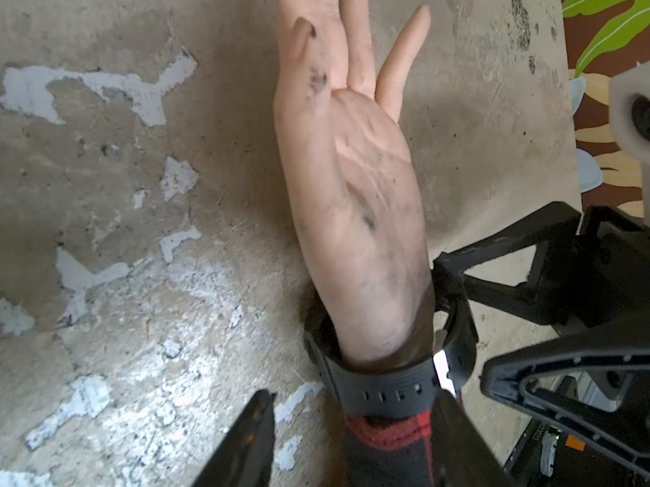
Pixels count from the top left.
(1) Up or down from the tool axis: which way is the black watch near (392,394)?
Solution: down
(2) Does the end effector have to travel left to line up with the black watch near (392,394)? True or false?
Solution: false
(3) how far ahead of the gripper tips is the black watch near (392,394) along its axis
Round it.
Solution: approximately 0.04m
